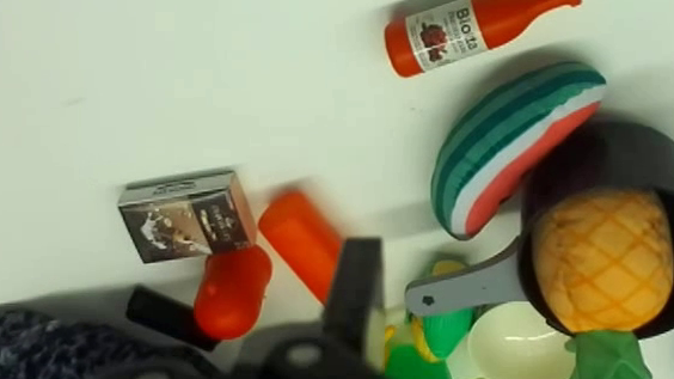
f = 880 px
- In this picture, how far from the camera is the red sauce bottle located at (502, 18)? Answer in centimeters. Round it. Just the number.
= 47
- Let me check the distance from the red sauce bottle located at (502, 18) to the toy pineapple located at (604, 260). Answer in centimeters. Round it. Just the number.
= 14
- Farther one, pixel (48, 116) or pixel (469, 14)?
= pixel (48, 116)
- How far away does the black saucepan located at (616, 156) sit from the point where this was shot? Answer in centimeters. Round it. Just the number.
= 48
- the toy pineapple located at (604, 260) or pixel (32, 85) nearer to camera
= toy pineapple located at (604, 260)
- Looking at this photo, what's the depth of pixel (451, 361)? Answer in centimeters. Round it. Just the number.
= 64
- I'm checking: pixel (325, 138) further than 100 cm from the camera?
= No.
